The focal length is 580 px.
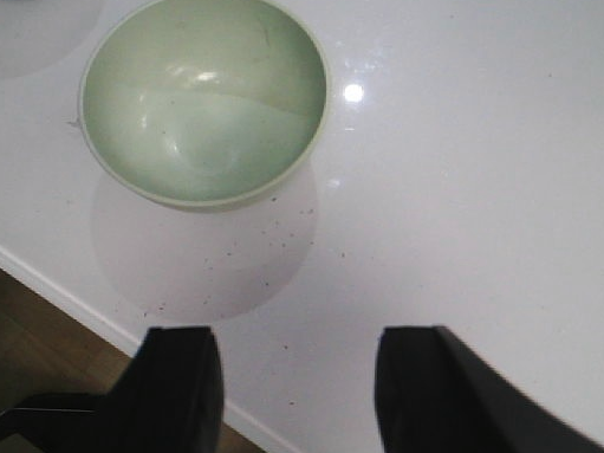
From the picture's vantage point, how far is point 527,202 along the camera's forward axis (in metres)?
0.350

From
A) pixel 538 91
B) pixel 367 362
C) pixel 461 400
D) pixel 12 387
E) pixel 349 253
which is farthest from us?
pixel 12 387

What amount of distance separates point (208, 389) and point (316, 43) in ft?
0.798

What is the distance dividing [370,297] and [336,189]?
2.69 inches

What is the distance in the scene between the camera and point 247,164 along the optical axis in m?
0.353

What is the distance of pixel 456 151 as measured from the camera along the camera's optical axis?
1.185 ft

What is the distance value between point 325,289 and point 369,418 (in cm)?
7.2

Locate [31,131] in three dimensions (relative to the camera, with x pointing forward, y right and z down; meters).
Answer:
(0.367, -0.172, -0.060)

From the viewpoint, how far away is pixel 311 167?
14.08 inches

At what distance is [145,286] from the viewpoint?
1.092 ft

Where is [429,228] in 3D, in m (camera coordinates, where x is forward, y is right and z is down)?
(0.344, 0.075, 0.001)

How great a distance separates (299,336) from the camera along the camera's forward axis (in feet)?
1.061

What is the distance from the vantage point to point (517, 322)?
326 millimetres

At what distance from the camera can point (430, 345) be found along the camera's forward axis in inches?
4.17

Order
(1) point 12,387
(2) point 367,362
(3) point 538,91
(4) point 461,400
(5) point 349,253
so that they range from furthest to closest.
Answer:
(1) point 12,387 > (3) point 538,91 > (5) point 349,253 > (2) point 367,362 > (4) point 461,400

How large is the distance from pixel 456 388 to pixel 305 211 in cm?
25.8

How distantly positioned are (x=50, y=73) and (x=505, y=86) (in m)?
0.297

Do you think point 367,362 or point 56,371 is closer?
point 367,362

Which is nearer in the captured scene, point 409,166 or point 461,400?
point 461,400

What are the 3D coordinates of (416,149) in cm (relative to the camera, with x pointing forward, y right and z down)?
(36.2, 7.1, -4.8)

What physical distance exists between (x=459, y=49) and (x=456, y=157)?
0.080 m

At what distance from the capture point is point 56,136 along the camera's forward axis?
366 mm

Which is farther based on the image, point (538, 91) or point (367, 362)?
point (538, 91)
